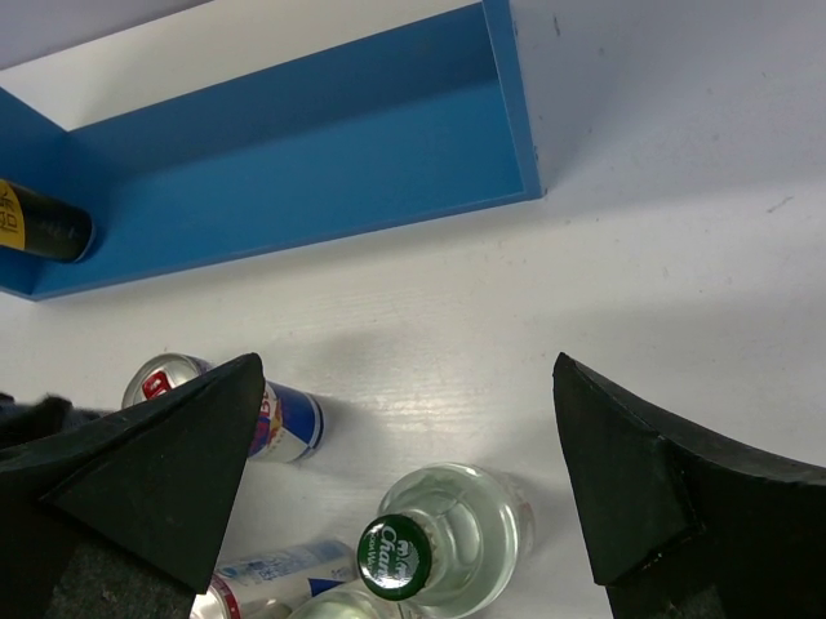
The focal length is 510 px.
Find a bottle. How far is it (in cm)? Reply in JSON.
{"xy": [448, 538], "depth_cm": 18.4}
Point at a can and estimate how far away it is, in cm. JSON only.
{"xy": [291, 418], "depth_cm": 33.1}
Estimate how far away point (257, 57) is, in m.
0.516
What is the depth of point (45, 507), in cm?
6.6
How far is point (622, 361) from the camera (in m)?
0.326
